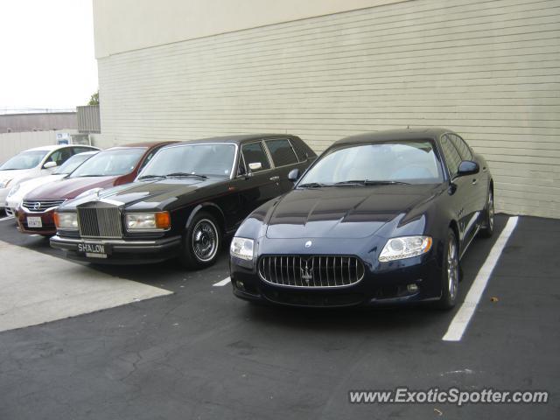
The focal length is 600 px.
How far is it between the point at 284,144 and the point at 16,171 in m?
7.72

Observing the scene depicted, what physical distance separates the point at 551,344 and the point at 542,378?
660 mm

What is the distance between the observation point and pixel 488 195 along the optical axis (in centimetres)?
810

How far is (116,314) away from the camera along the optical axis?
605 cm

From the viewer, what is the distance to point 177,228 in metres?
7.18

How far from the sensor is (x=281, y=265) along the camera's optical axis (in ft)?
16.5

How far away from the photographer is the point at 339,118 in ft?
40.2

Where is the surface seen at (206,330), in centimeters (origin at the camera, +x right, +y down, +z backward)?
(-66, 108, -536)

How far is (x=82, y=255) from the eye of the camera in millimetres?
7418

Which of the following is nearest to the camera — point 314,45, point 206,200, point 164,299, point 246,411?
point 246,411

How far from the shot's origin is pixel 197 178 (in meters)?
8.11

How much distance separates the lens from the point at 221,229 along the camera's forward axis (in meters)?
7.97

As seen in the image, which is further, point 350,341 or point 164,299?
point 164,299

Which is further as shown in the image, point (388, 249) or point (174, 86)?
point (174, 86)

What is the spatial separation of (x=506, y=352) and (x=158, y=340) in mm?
2823

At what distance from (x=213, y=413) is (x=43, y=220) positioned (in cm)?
677

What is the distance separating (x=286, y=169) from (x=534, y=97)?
413cm

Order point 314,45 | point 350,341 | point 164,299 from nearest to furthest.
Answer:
point 350,341
point 164,299
point 314,45

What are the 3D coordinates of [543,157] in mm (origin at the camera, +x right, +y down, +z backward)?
(4205, -830, -9555)

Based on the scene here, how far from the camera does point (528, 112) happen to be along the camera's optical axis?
31.6 feet

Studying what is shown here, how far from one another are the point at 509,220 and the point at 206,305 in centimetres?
574

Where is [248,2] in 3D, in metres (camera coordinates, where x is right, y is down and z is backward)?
(-0.73, -4.87, -14.04)

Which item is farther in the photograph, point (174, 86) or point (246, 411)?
point (174, 86)
